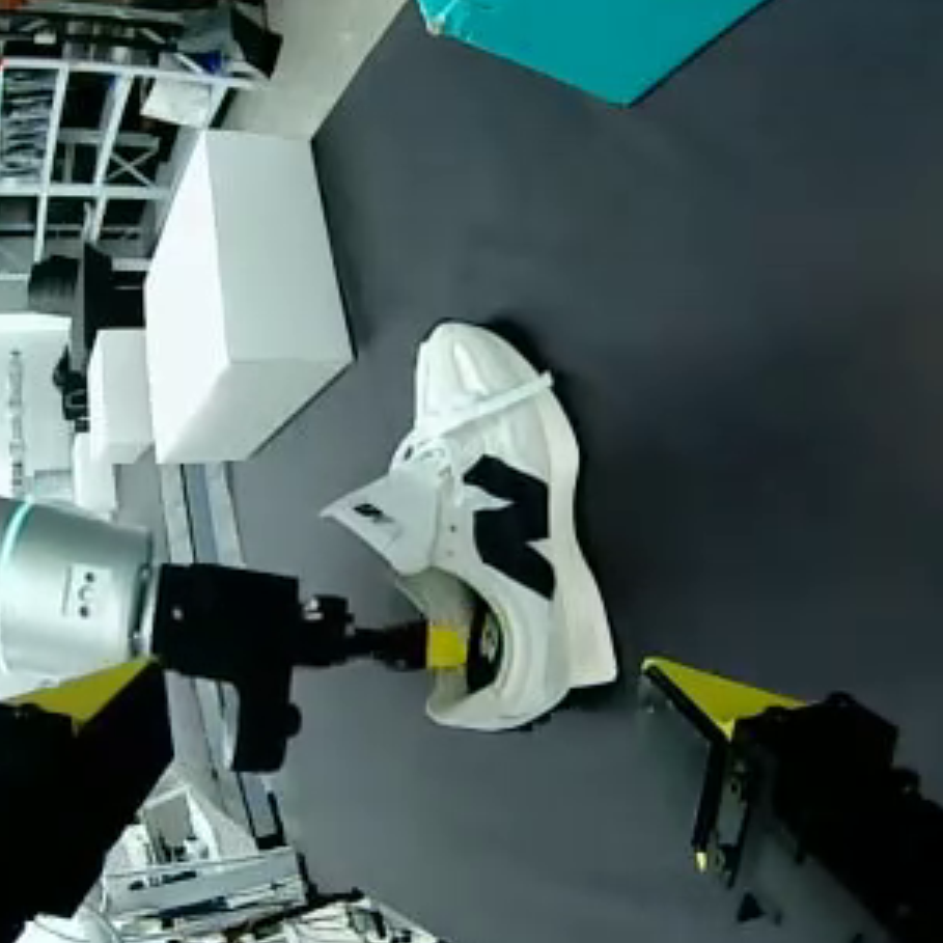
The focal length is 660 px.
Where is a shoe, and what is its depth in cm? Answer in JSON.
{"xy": [521, 602], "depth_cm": 38.7}
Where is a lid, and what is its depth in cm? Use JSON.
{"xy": [247, 290], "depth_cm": 64.1}
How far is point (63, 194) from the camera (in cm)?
365.9
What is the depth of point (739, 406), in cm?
32.6
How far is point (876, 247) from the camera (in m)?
0.249
